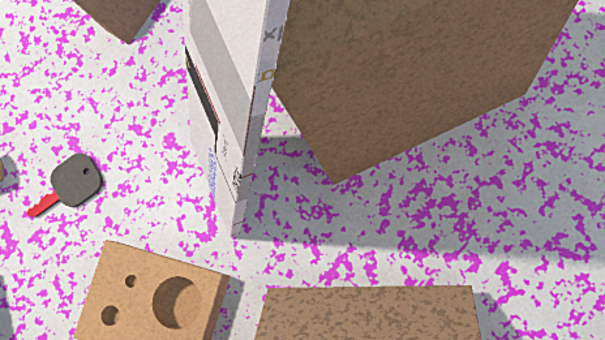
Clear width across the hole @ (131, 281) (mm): 6
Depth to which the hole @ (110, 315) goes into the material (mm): 7
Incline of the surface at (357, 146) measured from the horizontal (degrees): 90
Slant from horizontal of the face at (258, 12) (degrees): 70
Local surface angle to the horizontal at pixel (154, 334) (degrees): 0
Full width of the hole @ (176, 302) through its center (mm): 25
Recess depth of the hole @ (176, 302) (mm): 12
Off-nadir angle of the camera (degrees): 16
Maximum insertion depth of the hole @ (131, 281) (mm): 5
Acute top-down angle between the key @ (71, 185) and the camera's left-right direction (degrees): 34
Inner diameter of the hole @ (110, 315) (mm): 10
